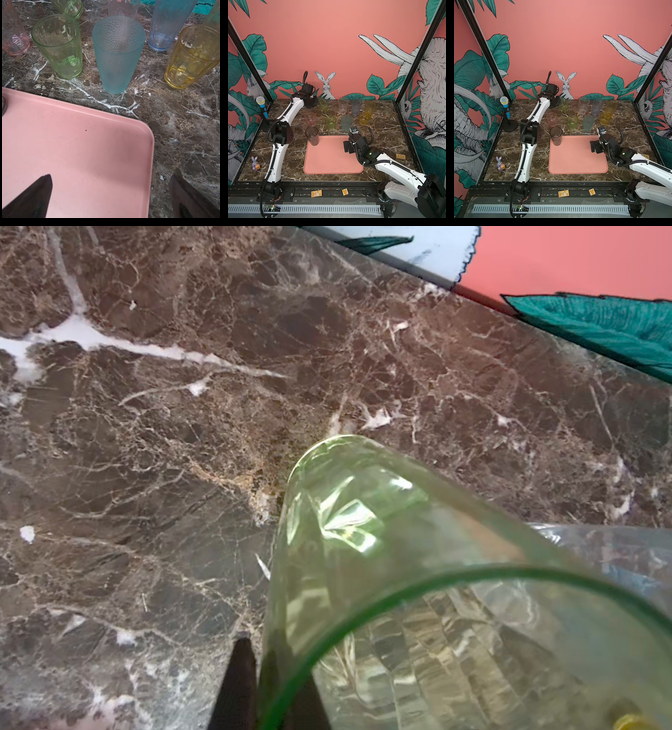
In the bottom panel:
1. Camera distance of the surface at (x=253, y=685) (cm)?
About 8.0 cm from the camera.
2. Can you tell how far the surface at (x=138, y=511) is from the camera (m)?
Somewhere near 0.182 m.
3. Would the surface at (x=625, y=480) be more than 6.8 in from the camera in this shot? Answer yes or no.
Yes
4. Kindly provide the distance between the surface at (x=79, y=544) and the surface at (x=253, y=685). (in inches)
I'd say 5.2 in.
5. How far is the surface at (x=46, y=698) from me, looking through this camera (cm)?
Estimated at 16.8 cm.
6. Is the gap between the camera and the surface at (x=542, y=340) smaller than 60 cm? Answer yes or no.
Yes
